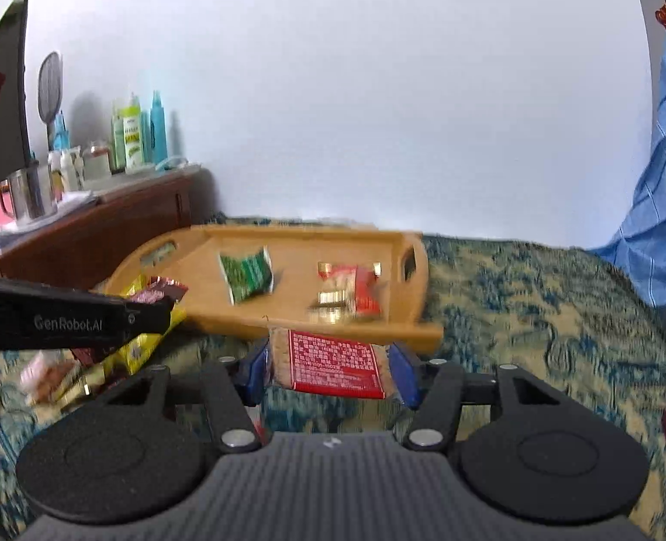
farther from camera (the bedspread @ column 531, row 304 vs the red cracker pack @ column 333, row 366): the bedspread
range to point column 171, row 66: 24.1 inches
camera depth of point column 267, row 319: 10.0 inches
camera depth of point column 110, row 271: 18.3 inches
